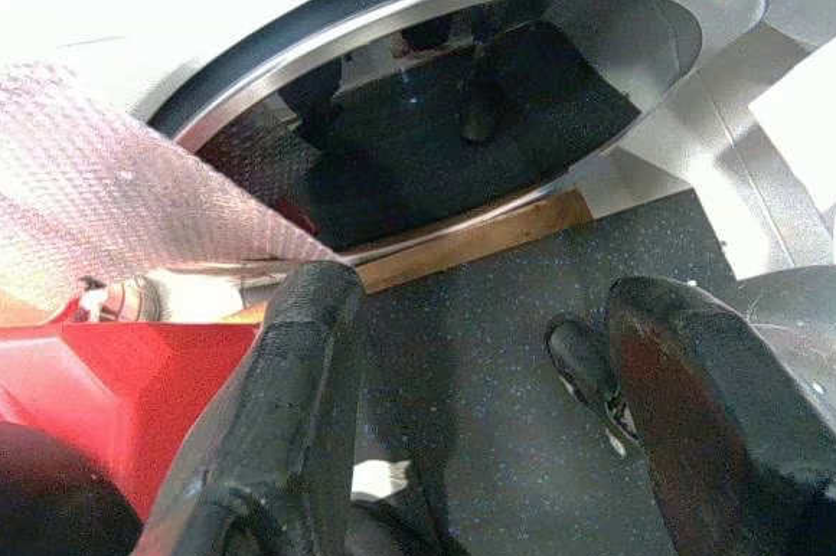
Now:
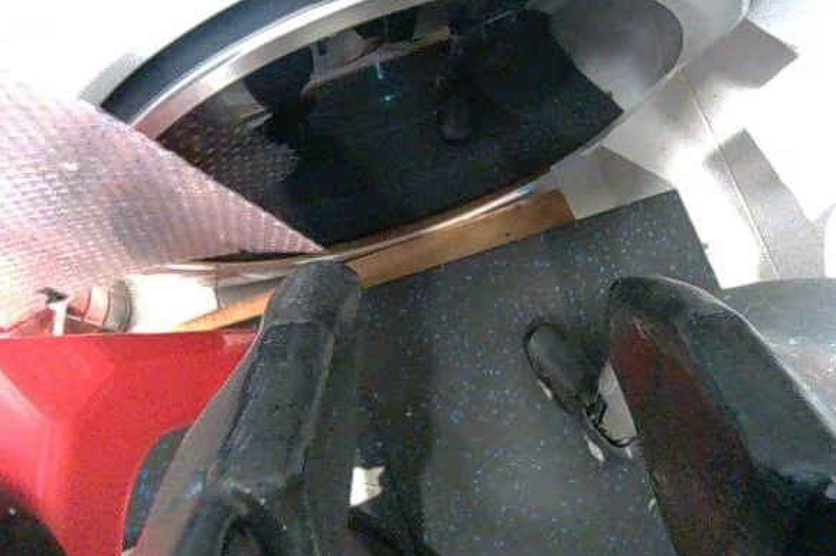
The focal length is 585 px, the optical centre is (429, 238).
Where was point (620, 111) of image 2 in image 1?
[638, 112]
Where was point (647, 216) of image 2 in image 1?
[665, 215]
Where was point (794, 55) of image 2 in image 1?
[806, 52]
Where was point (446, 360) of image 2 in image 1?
[469, 357]
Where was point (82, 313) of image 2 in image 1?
[118, 313]
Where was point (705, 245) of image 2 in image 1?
[723, 243]
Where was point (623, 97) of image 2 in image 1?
[640, 98]
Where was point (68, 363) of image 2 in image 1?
[131, 347]
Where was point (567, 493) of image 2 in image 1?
[589, 486]
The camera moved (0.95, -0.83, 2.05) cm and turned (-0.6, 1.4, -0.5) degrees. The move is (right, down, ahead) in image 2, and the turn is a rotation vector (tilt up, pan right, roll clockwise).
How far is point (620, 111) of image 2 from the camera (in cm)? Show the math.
Match in image 1: (638, 112)
Lens distortion: small
With the camera's turn undone = (638, 112) rotated by (0.6, -1.4, 0.5) degrees = (624, 108)
Shift in x = 624 - 620 = 4 px, too small to triangulate
Depth by eye ≈ 56.4 cm
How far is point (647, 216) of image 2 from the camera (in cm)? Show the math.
Match in image 1: (665, 215)
Lens distortion: small
With the camera's turn undone = (665, 215) rotated by (0.6, -1.4, 0.5) degrees = (649, 211)
Shift in y = 211 - 216 = -5 px, too small to triangulate
Depth by eye ≈ 75.9 cm
